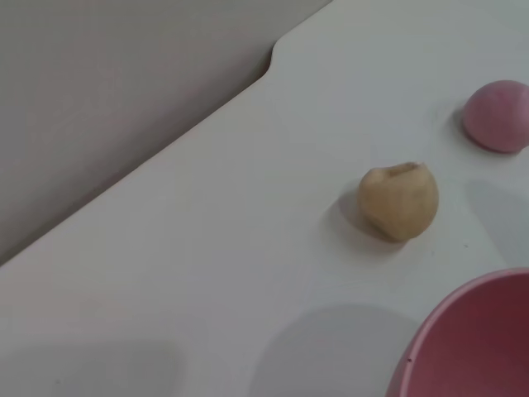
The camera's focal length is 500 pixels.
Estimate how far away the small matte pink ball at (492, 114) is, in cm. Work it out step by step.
Real span ≈ 6.0 cm
Edges: (492, 82), (492, 151)
Span in the image = 151 - 82 = 69 px
Depth = focal length × real span / span in the image = 500 × 6.0 / 69 = 43.5 cm
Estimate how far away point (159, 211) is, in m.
0.373
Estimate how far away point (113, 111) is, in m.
0.369
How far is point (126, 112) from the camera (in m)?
0.383
